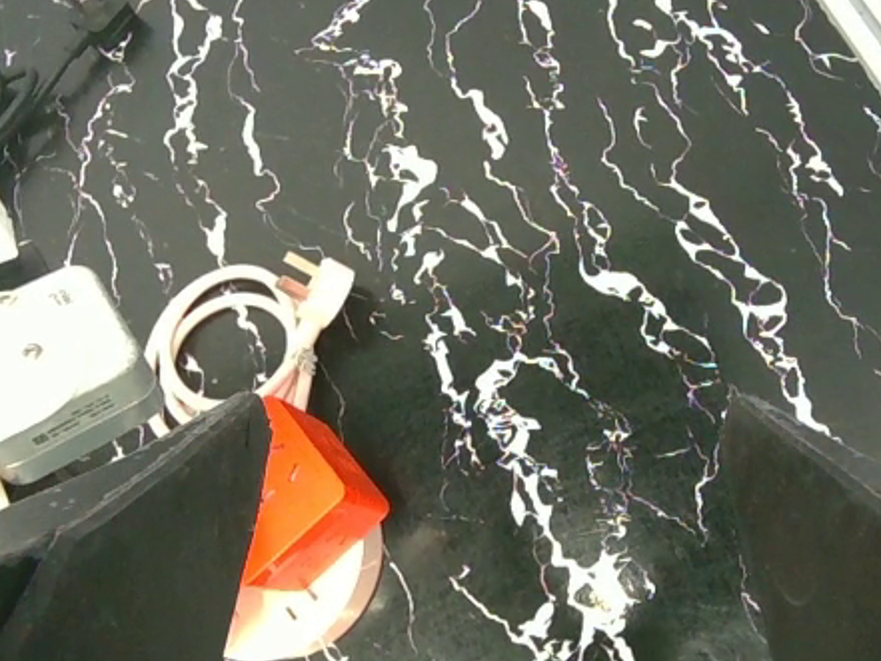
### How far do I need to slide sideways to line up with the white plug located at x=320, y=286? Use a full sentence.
The side offset from the fingertips to the white plug located at x=320, y=286 works out to 9.5 cm to the left.

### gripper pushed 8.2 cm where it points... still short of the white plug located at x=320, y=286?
Yep.

